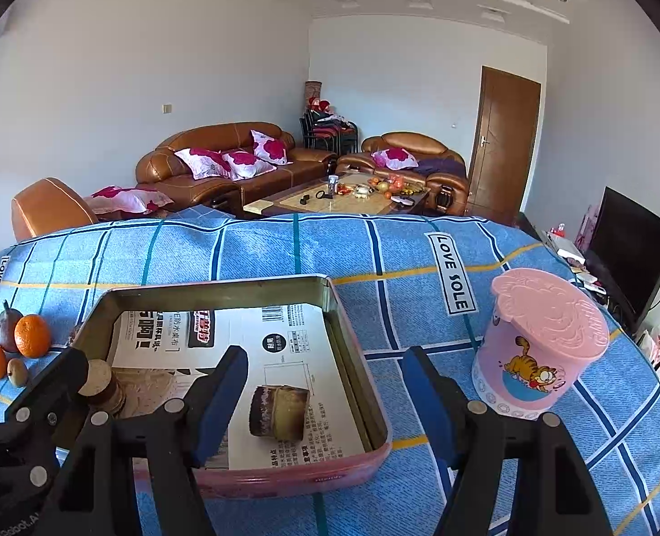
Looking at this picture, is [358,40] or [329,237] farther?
[358,40]

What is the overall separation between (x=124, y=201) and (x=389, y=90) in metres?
3.72

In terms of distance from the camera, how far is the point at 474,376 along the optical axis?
7.50 inches

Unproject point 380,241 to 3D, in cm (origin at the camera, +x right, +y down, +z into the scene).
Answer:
(5.1, -2.7, 27.5)

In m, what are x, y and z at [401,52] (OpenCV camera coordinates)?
(1.048, -3.120, 3.020)

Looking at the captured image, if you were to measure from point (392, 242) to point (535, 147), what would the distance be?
4.22 metres

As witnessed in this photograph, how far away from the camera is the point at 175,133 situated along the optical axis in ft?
7.10

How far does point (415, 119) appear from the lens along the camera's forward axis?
134.68 inches

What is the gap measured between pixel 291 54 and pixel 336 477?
4459 mm

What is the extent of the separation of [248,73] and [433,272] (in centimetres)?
354.4

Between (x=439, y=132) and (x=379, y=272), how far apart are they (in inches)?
155.70

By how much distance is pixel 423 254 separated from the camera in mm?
272

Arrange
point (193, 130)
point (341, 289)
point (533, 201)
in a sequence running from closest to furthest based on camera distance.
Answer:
1. point (341, 289)
2. point (193, 130)
3. point (533, 201)

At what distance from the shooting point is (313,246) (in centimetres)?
27.1

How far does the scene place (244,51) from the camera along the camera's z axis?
8.044 feet

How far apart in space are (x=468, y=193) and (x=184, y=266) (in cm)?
313.1

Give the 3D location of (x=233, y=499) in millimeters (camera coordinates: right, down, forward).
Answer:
(-52, 125, 105)

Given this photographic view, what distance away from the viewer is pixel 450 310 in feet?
0.81

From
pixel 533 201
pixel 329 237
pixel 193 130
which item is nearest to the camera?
pixel 329 237

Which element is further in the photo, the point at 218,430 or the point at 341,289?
the point at 341,289

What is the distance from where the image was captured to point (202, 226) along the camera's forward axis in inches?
11.23

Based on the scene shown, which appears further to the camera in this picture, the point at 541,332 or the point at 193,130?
the point at 193,130

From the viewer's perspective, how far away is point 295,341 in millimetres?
219
